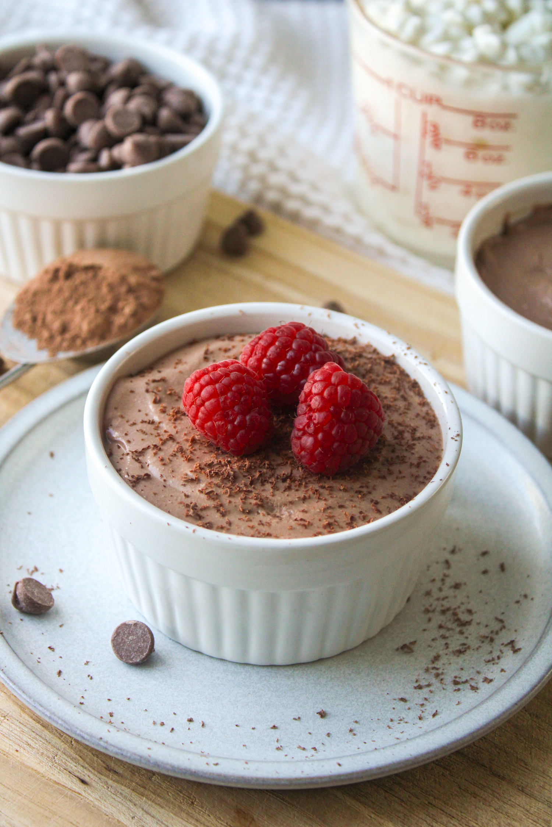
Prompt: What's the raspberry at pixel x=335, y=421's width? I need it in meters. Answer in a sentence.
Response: Measured across, the raspberry at pixel x=335, y=421 comes to 0.020 metres.

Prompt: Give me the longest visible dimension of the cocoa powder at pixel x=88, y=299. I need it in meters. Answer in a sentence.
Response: At its longest, the cocoa powder at pixel x=88, y=299 measures roughly 0.049 metres.

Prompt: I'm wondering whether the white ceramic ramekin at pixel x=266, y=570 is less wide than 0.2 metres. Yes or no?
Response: Yes.

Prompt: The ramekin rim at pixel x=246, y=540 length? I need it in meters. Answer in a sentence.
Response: The longest measurement of the ramekin rim at pixel x=246, y=540 is around 0.090 metres.

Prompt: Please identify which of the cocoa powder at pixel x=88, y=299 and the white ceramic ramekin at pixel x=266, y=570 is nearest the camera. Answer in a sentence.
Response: Of the white ceramic ramekin at pixel x=266, y=570 and the cocoa powder at pixel x=88, y=299, the one nearer the lens is the white ceramic ramekin.

